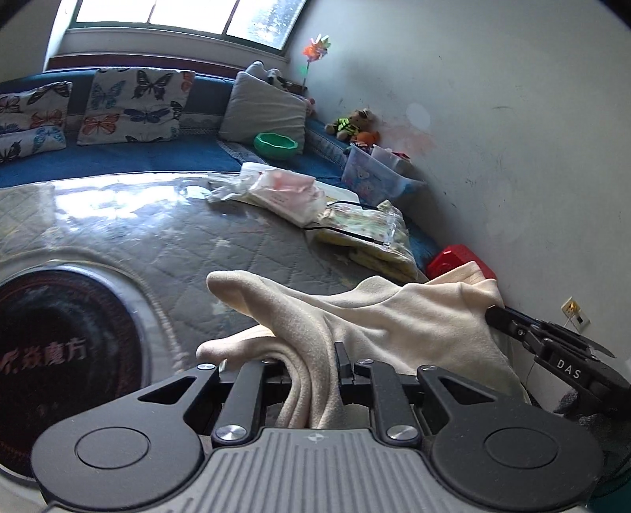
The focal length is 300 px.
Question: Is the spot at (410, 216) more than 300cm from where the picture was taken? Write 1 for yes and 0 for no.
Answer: 0

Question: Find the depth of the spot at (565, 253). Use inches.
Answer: approx. 42in

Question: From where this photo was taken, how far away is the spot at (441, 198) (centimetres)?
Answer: approx. 155cm

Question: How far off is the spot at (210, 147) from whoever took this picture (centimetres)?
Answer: approx. 148cm

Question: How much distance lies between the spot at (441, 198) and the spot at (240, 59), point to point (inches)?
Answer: approx. 81in

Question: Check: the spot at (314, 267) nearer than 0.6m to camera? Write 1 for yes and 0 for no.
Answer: 1

